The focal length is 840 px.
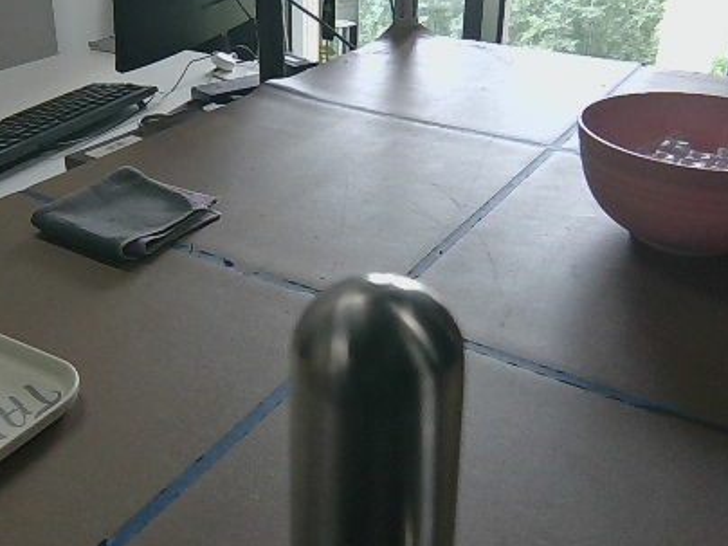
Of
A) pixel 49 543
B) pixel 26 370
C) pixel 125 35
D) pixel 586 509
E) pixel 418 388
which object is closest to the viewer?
pixel 418 388

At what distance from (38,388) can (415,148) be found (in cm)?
51.3

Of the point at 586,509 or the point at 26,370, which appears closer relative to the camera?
the point at 586,509

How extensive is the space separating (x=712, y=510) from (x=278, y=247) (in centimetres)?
38.1

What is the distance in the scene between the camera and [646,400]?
1.762 feet

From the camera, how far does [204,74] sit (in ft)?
4.857

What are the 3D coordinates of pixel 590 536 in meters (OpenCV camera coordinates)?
(0.113, 0.131, 0.439)

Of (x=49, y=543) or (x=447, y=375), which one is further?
(x=49, y=543)

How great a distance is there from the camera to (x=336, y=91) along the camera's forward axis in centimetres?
109.7

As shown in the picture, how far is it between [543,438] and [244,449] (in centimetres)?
17.3

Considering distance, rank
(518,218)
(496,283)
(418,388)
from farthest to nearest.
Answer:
(518,218), (496,283), (418,388)

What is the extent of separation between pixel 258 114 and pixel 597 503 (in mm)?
677

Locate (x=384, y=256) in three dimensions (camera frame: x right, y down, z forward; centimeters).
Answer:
(1.7, -1.4, 69.2)

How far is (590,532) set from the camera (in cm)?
44.1

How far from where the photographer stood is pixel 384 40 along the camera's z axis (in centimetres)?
133.2

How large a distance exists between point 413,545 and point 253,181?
74.1 cm

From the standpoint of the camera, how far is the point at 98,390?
528 millimetres

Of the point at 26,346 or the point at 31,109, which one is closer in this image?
the point at 26,346

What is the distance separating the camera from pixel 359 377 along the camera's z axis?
0.324ft

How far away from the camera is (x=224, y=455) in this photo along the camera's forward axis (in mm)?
480

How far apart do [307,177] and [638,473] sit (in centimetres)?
46.1

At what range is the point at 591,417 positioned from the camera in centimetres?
52.1

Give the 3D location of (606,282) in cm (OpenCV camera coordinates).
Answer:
(18.6, 0.6, 66.5)
